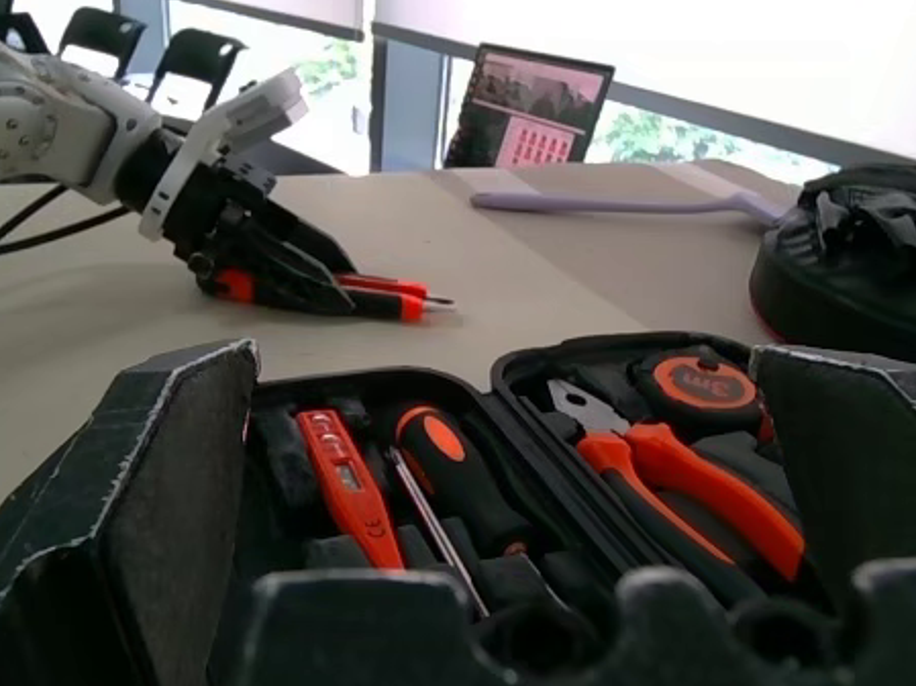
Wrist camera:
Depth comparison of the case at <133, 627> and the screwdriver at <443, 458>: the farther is the screwdriver.
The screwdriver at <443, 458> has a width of 22mm.
